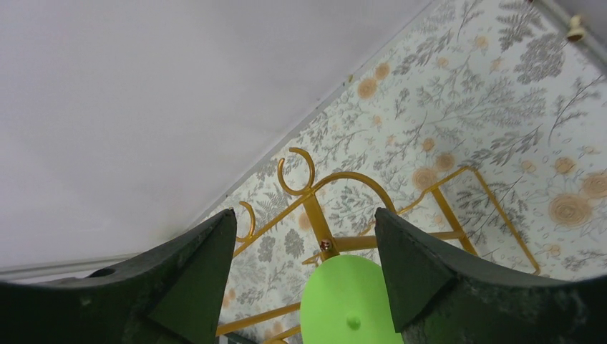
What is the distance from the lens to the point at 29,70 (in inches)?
15.17

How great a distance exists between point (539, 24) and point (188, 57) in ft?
1.593

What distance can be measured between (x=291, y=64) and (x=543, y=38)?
0.364 m

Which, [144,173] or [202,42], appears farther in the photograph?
[144,173]

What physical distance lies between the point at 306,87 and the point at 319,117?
0.074m

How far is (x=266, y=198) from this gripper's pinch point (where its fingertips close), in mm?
597

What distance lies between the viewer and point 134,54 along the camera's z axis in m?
0.414

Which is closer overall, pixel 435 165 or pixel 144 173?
pixel 435 165

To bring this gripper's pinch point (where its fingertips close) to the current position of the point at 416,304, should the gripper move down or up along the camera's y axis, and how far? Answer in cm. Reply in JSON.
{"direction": "down", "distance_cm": 2.1}

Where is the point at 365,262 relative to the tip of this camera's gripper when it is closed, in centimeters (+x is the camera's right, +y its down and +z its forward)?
(3.4, 3.1, 2.5)

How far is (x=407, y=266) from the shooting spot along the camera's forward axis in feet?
0.334

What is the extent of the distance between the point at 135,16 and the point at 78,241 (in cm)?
69.4

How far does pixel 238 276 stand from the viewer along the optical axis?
2.578 ft

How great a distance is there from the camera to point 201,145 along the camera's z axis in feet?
2.096

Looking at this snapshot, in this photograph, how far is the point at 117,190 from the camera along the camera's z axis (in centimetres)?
67.3

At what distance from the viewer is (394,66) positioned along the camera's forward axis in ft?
1.793

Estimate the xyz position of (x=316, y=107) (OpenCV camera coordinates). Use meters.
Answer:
(0.020, -0.144, 0.659)

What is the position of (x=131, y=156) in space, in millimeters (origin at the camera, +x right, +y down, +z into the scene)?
(-335, -36, 589)

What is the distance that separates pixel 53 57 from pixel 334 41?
1.308 ft

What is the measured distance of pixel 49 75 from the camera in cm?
39.8

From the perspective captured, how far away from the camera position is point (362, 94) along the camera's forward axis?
58.6 cm

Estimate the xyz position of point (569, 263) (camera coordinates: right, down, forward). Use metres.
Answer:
(0.319, 0.106, 0.371)

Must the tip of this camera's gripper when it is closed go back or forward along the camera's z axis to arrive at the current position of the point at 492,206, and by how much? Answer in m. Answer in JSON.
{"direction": "forward", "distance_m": 0.279}

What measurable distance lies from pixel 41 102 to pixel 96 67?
98mm

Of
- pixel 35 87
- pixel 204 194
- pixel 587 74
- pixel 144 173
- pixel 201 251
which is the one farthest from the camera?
pixel 204 194

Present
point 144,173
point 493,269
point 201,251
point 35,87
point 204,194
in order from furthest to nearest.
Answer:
point 204,194
point 144,173
point 35,87
point 201,251
point 493,269

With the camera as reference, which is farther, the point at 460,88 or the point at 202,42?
the point at 460,88
